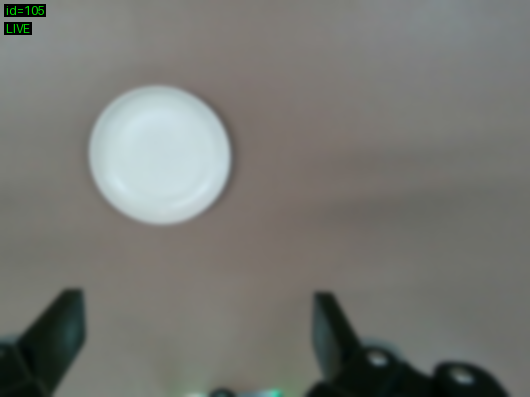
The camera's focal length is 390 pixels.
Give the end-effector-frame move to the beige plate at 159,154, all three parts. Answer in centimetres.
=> Left 8.5cm, up 2.0cm, forward 41.1cm.
